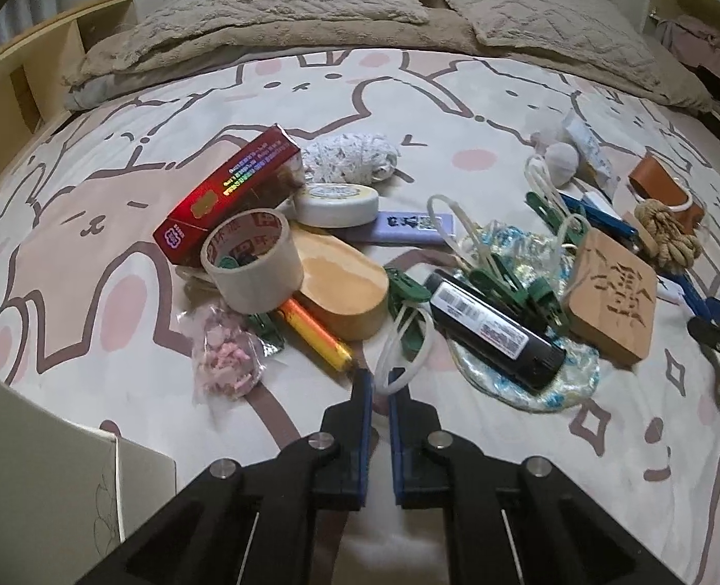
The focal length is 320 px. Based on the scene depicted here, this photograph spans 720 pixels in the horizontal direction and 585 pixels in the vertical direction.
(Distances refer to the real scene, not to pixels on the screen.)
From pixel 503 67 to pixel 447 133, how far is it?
0.34m

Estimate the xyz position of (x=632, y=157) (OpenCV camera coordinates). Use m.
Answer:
(0.362, -0.186, 0.279)

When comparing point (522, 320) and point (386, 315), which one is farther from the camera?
point (386, 315)

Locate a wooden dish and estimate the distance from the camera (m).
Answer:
[341,286], 0.151 m

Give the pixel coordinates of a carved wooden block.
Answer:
(612, 295)

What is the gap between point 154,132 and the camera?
310mm

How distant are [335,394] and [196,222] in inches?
4.22

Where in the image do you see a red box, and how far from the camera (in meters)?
[225,191], 0.141 meters

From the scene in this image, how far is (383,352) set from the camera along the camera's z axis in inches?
5.92

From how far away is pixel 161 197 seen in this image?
0.24 meters

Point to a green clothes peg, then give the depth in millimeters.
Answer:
(406, 294), 150 millimeters

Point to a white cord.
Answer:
(401, 356)

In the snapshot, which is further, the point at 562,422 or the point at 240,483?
the point at 562,422

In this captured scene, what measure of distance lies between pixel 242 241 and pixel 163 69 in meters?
0.60

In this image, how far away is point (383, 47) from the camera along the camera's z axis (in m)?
0.48

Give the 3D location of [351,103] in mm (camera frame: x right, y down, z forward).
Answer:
(-12, -207, 305)

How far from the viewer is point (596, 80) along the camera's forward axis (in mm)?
483

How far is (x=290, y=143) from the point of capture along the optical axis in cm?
14.5

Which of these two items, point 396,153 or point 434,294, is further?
point 396,153

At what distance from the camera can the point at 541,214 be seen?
0.648 feet

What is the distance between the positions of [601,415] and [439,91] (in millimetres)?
374

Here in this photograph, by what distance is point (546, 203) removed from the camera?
0.20 m

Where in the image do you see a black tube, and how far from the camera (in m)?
(493, 335), 0.137 m
